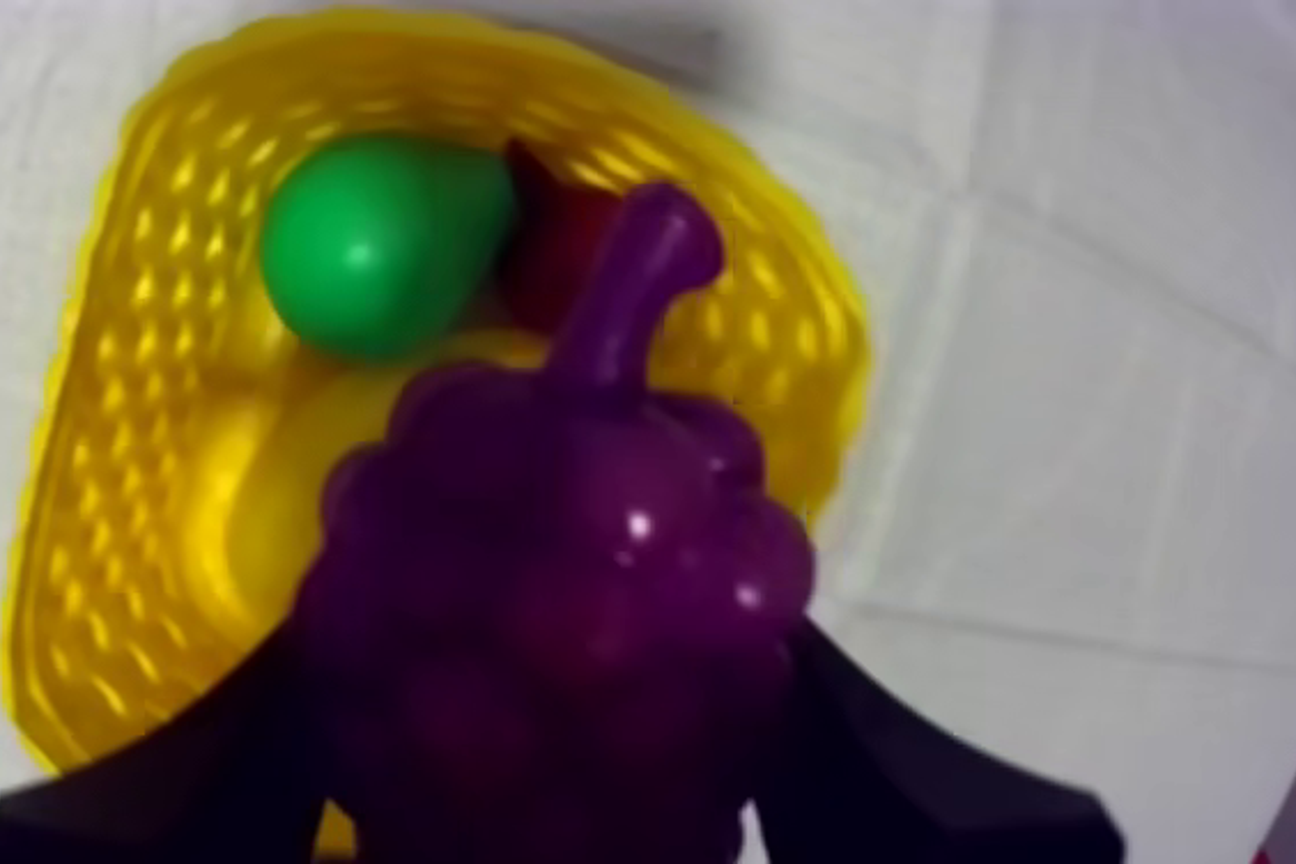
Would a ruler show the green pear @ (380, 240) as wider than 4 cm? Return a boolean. true
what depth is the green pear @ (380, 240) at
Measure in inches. about 8.5 in
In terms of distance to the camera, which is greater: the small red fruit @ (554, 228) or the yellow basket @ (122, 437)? the small red fruit
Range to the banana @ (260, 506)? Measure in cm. about 26.2 cm
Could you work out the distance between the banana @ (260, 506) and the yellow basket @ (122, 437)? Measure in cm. about 6.2 cm
